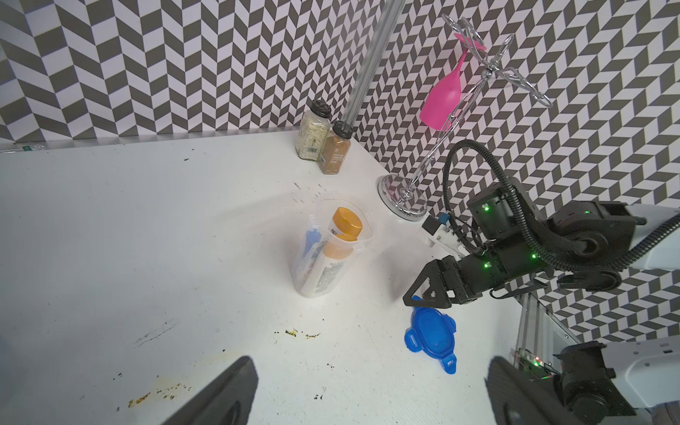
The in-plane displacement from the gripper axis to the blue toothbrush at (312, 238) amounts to 5.9 centimetres left and 5.7 centimetres down.
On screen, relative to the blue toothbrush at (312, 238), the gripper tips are lower.
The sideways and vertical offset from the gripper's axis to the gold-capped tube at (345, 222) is 2.0 centimetres left and 4.4 centimetres down.
